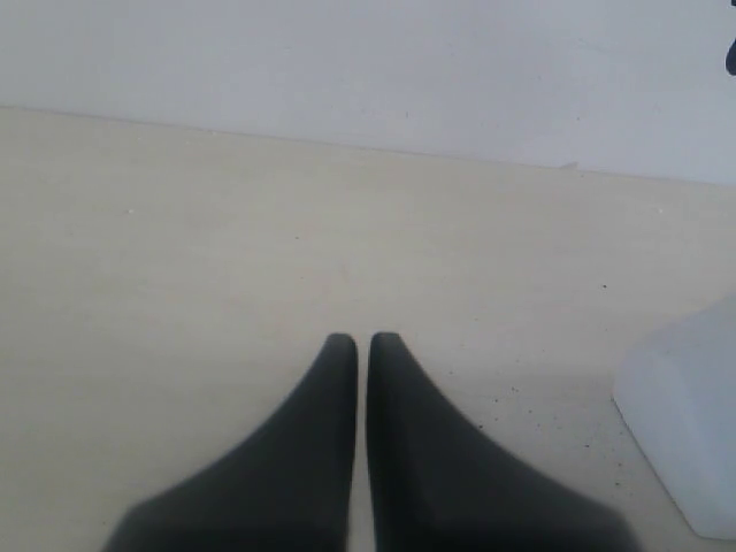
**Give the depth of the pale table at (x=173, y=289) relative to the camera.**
Approximately 16.1in

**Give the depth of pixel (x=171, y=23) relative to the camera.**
Approximately 20.0in

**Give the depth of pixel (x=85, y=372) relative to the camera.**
Approximately 13.6in

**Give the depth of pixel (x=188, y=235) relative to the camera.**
Approximately 18.0in

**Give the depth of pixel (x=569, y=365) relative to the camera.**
Approximately 15.7in

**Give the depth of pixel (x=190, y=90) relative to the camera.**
Approximately 21.4in

